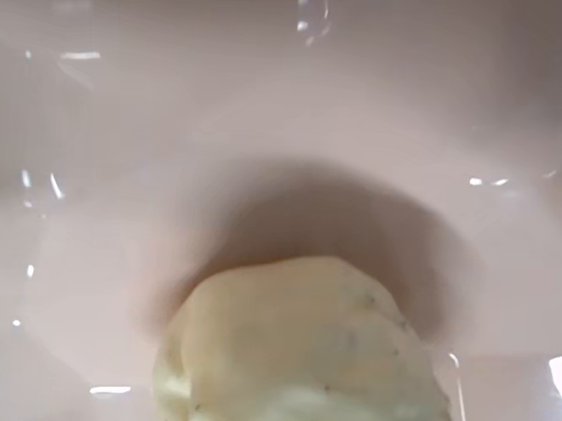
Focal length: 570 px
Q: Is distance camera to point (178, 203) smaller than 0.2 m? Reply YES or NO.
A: YES.
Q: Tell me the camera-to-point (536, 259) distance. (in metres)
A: 0.149
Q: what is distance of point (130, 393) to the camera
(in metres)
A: 0.162
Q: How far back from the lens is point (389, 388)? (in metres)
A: 0.119
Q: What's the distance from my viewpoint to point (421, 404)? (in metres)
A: 0.123
